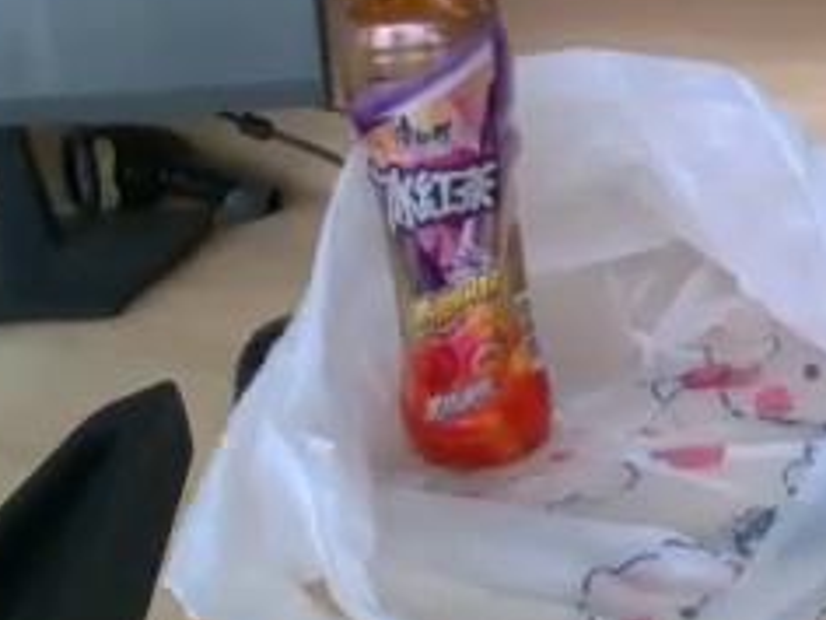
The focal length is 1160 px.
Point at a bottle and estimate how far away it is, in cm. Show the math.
Pixel: (428, 54)
Edges: (380, 187), (509, 171)
Size in pixels = √((509 − 380)² + (187 − 171)²) = 130 px
Actual size ≈ 4.9 cm
Depth = focal length × actual size / size in pixels = 1160 × 4.9 / 130 = 43.7 cm
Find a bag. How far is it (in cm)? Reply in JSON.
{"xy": [747, 492], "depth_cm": 45.4}
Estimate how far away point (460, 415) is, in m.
0.481
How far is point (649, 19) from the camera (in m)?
0.716
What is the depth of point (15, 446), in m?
0.559
